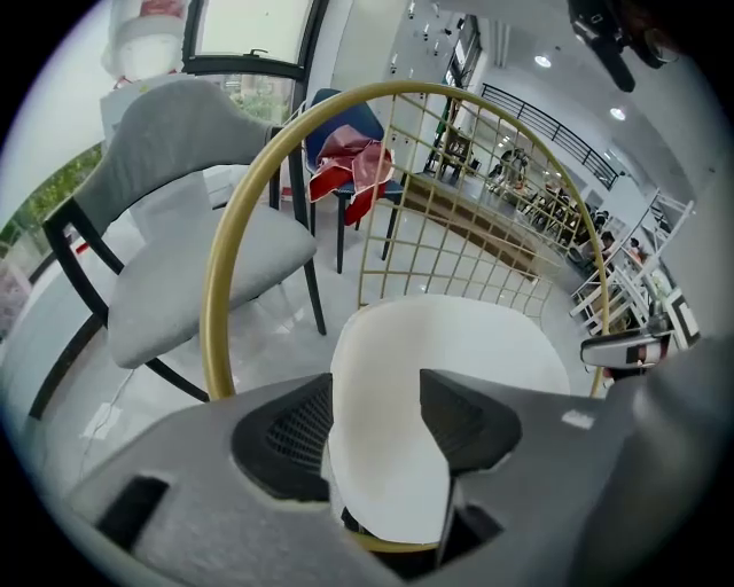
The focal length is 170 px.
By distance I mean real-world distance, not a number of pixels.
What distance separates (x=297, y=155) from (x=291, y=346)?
58.8 centimetres

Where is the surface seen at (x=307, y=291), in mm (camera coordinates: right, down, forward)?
(-287, -7, 768)

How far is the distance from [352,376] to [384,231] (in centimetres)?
124.8

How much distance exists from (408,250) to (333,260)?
54.0cm

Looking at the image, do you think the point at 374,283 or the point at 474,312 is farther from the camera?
the point at 374,283

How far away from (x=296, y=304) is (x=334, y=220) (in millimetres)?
769

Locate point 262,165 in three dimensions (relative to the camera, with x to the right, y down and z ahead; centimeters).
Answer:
(-5.1, -6.0, 6.3)

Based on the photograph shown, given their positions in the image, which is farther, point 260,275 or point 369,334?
point 260,275

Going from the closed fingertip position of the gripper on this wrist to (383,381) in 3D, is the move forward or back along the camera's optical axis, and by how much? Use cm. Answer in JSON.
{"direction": "forward", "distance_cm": 4.9}

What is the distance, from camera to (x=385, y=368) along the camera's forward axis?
0.551 ft

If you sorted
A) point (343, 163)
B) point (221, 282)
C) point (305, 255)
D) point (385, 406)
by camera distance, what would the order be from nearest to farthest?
1. point (221, 282)
2. point (385, 406)
3. point (305, 255)
4. point (343, 163)

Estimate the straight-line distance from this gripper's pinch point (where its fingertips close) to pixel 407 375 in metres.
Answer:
0.076

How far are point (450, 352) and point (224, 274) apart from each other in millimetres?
233

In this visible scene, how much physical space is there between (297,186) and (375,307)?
312 mm

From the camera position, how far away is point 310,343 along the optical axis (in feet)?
2.041

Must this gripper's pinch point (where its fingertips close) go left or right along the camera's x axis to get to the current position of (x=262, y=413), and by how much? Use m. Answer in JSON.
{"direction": "left", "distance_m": 0.049}

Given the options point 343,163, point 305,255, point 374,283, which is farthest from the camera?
point 374,283

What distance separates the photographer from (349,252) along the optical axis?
3.298 feet

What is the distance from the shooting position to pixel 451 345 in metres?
0.212

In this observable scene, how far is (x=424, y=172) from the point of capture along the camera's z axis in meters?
2.061

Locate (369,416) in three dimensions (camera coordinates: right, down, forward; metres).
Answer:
(-0.001, 0.108, 0.133)

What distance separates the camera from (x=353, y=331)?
176 mm

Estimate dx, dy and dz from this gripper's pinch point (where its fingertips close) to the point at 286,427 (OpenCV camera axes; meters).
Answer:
(-0.041, 0.000, -0.055)

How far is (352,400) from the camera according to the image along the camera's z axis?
13.7cm

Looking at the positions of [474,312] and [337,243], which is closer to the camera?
[474,312]

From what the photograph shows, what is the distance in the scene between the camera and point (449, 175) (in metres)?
2.458

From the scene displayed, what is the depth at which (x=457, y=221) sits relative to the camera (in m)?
1.559
